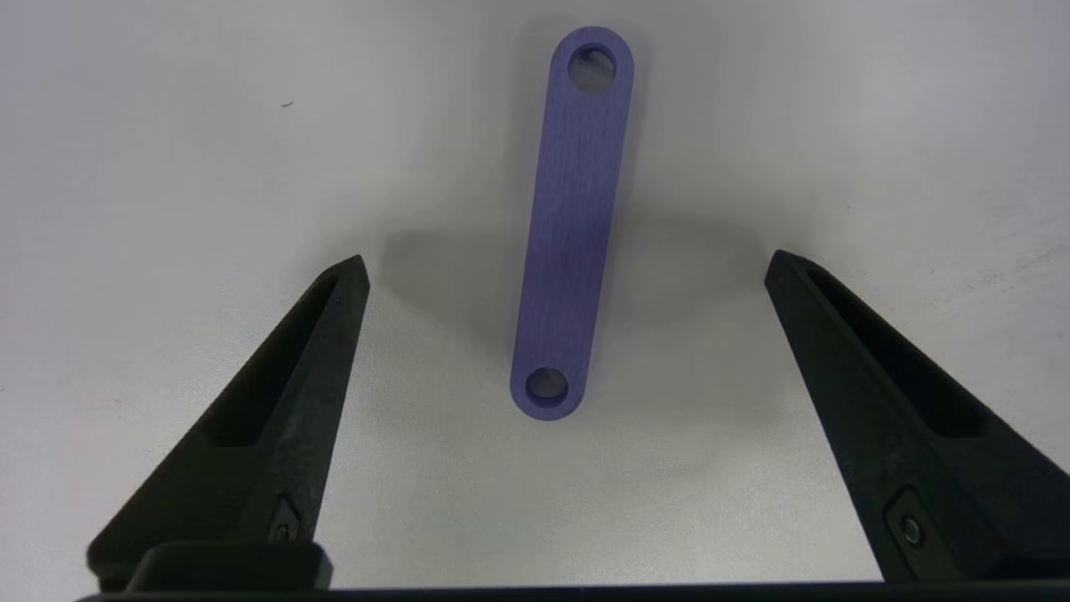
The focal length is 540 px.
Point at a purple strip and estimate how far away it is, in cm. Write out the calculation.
Pixel: (573, 226)
Opposite edges: (531, 218), (611, 228)
Size in pixels = sqrt((611 - 531)^2 + (228 - 218)^2) = 81 px
Actual size ≈ 1.8 cm
Distance = focal length * actual size / size in pixels = 540 * 1.8 / 81 = 12.0 cm
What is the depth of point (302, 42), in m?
0.12
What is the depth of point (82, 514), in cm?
15.1
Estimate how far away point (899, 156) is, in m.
0.12
